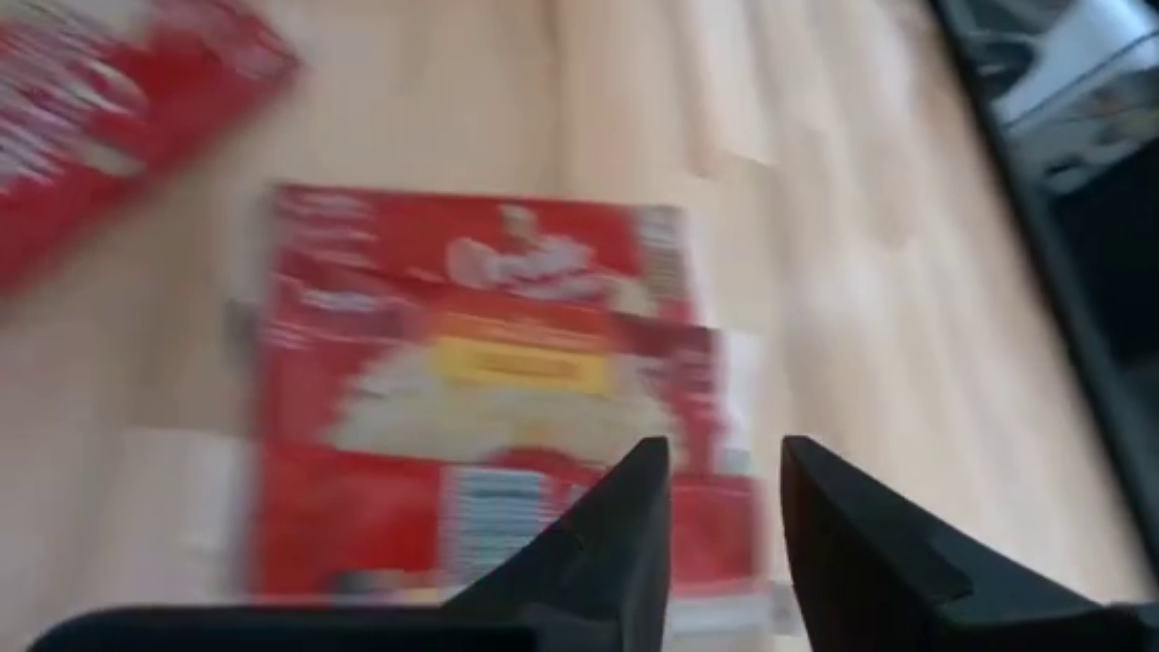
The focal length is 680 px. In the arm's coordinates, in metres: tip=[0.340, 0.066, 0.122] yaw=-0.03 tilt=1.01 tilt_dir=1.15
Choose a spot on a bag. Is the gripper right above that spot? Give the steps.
Bag: pixel (474, 383)
Going straight down, the gripper lands at: (473, 597)
Gap right in the image ≈ -0.018 m
Gap up in the image ≈ 0.058 m
Image right, in the arm's axes = (cos(yaw), sin(yaw)) = (cos(-0.03), sin(-0.03)) = (1.000, -0.030)
Image up, in the arm's axes = (-sin(yaw), cos(yaw)) = (0.030, 1.000)
Move = gap right · image right + gap up · image up = -0.018 · (1.000, -0.030) + 0.058 · (0.030, 1.000) = (-0.016, 0.059) m
Target = tip + move = (0.340, 0.066) + (-0.016, 0.059) = (0.324, 0.125) m
Length of the move = √((-0.016)² + 0.059²) = 0.061 m
Lined up (within 0.02 m)? 0.061 ≥ 0.02, so no
